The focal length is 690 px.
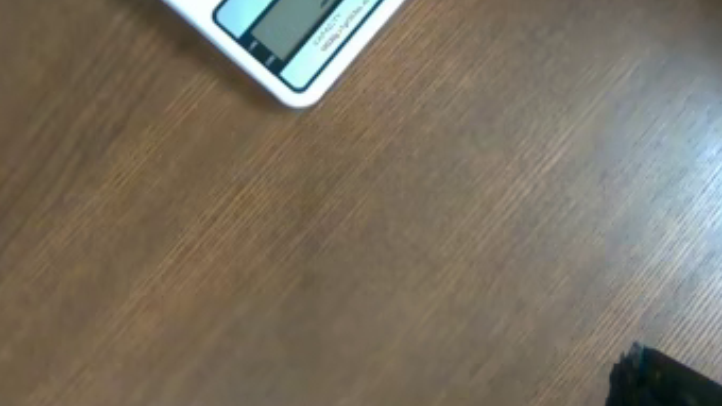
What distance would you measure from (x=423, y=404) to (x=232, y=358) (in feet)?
0.295

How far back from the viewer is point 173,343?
31.8 centimetres

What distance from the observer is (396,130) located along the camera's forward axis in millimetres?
331

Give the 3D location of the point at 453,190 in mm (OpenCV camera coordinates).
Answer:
(43, -7, 333)

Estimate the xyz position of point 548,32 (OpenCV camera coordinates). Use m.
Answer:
(0.092, -0.084, 0.341)

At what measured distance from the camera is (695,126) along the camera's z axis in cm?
34.6

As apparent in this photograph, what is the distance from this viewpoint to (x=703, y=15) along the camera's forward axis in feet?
1.145

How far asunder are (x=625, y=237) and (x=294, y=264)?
0.157m

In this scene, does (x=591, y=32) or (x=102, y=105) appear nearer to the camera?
(x=102, y=105)

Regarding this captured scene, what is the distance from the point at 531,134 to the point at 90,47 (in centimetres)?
21.7

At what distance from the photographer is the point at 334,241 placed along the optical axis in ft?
1.072

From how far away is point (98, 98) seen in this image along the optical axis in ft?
1.043

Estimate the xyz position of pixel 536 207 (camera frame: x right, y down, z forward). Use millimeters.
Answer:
(82, 1, 337)

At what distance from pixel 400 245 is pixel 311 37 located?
105 millimetres

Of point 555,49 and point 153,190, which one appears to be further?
point 555,49

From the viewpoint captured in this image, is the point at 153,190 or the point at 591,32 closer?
the point at 153,190

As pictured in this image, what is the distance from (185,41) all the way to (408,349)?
18.0cm

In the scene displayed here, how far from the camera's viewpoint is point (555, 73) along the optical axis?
13.40 inches

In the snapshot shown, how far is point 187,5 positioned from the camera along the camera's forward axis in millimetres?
301

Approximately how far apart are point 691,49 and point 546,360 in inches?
6.57

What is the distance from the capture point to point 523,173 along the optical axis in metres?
0.337
